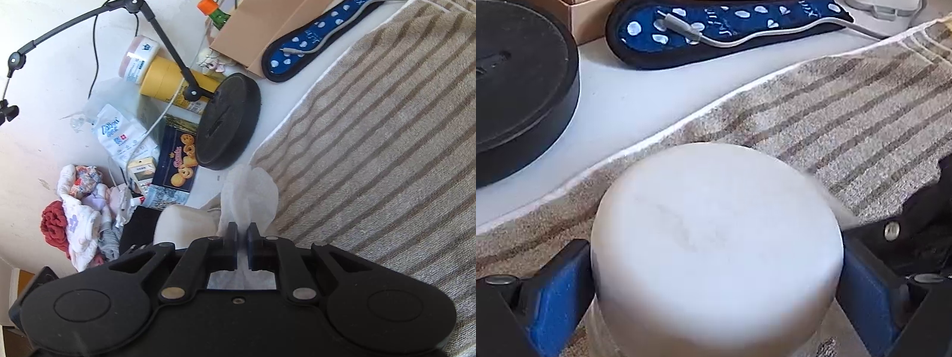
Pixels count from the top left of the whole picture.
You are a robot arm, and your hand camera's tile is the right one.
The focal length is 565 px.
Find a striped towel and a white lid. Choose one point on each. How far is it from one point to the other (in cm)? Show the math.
Striped towel: pixel (871, 112), depth ≈ 34.9 cm
White lid: pixel (717, 247), depth ≈ 11.6 cm
Gap in the image plane ≈ 10.4 cm
Depth gap = 34.9 - 11.6 = 23.3 cm
Distance = √(gap in the image plane² + depth gap²) = √(10.4² + 23.3²) = 25.5 cm
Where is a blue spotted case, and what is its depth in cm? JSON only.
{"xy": [721, 25], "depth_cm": 39.2}
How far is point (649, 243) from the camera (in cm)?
11.6
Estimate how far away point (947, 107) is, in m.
0.36
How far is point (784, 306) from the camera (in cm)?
11.0
